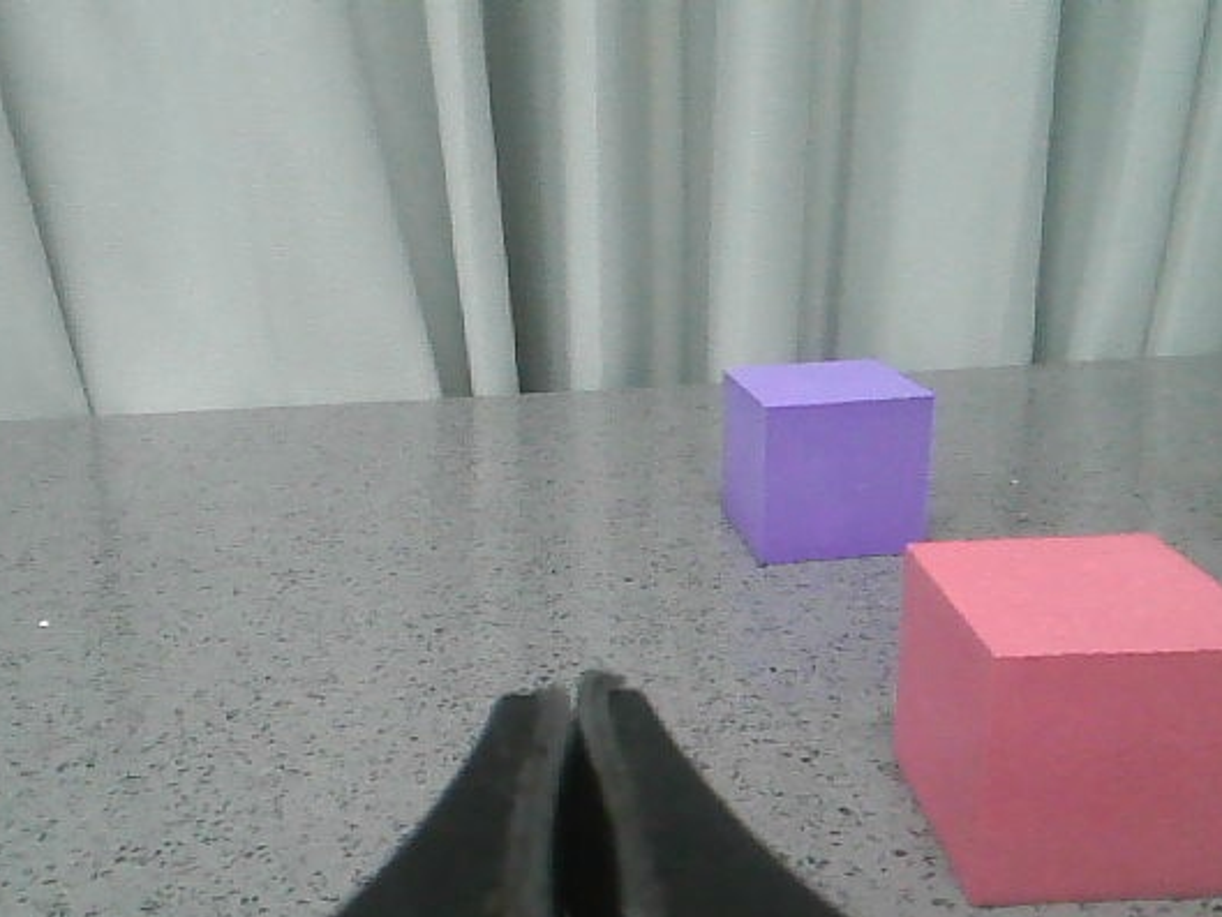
After rotating the image 360 degrees, does the pink cube @ (1091, 705) appear to the left of the purple cube @ (825, 437)?
No
In a mirror-image copy of this picture, where would the pink cube @ (1091, 705) be relative to the purple cube @ (825, 437): left or right?
Left
If a ripple spread out evenly in all directions from the camera, which object would it pass first, the purple cube @ (825, 437) or the pink cube @ (1091, 705)?
The pink cube
